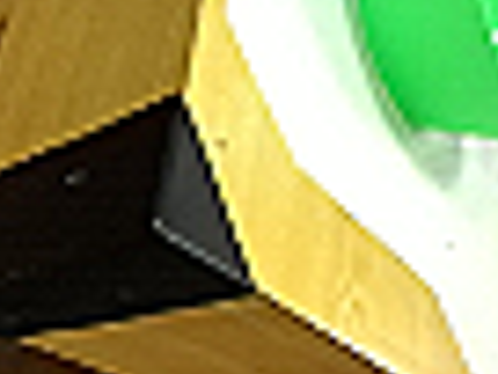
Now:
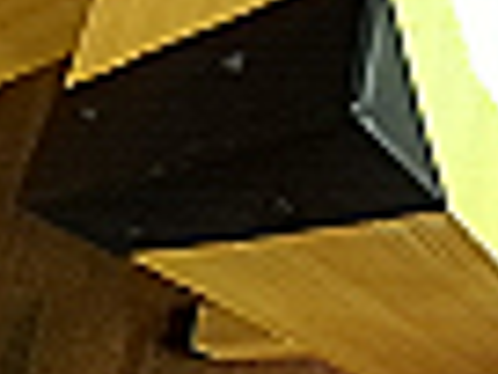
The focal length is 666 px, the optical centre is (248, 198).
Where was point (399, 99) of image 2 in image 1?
[207, 211]
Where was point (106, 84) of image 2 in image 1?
out of view
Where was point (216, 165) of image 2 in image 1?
[60, 268]
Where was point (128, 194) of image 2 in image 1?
out of view
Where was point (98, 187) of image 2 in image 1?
out of view
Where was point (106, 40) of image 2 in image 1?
out of view
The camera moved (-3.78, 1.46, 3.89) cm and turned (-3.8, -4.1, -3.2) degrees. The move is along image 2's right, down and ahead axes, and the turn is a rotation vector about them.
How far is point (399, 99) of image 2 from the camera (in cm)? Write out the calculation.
In image 1: (207, 211)
Lens distortion: small
Corrected for the turn = (207, 211) rotated by (3.8, 4.1, 3.2) degrees = (255, 166)
Disparity in x = 255 − 399 = -144 px
Pixels from centre = 255 − 248 = 7 px
Depth = (focal length × move right − pixels from centre × move ahead) ÷ disparity = (666 × (-3.78) − 7 × 3.89) ÷ (-144) = (-2517.48 − 27.23) ÷ (-144) = -2544.71 ÷ (-144) = 17.7 cm
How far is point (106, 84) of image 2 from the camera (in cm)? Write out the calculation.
In image 1: out of view, so can't triangulate
Depth by eye ≈ 23.9 cm
